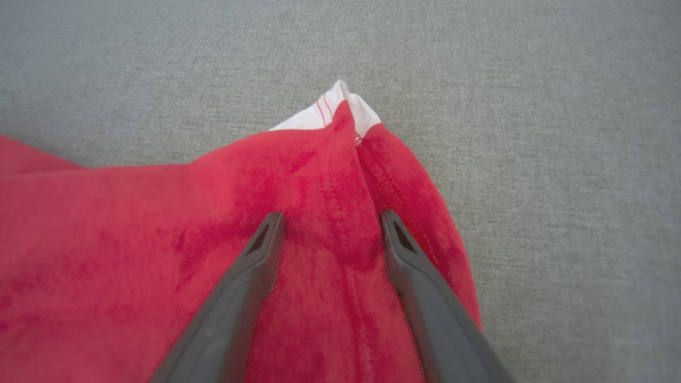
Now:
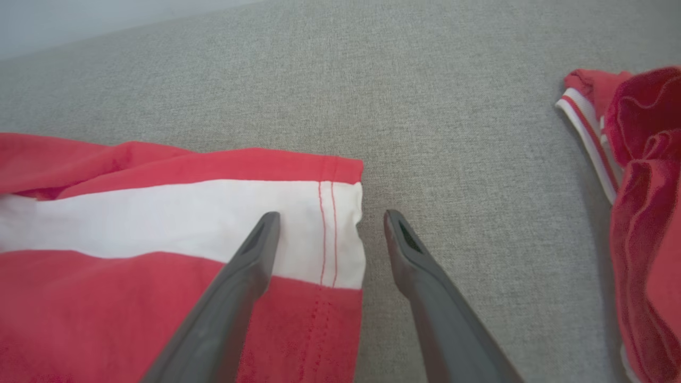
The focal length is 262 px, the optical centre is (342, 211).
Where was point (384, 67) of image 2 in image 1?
[553, 114]
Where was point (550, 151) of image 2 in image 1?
out of view
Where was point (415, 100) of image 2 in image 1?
[602, 182]
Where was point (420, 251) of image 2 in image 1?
on the gripper
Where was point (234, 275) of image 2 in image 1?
on the gripper
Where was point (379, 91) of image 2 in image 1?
[547, 155]
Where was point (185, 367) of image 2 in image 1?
on the gripper
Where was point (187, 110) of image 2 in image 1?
[252, 129]
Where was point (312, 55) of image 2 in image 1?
[440, 70]
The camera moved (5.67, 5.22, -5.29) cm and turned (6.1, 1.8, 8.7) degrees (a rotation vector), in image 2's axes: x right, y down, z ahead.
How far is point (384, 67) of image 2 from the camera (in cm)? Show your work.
In image 1: (553, 114)
Lens distortion: small
With the camera's turn undone = (553, 114) rotated by (-6.1, -1.8, -8.7) degrees = (518, 118)
Disparity in x = 518 − 384 = 134 px
Pixels from centre = 518 − 342 = 176 px
Depth = (focal length × move right − pixels from centre × move ahead) ÷ disparity = (262 × 5.67 − 176 × (-5.29)) ÷ 134 = (1485.54 − (-931.04)) ÷ 134 = 2416.58 ÷ 134 = 18.0 cm
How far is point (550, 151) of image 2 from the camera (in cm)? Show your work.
In image 1: out of view, so can't triangulate
Depth by eye ≈ 14.1 cm
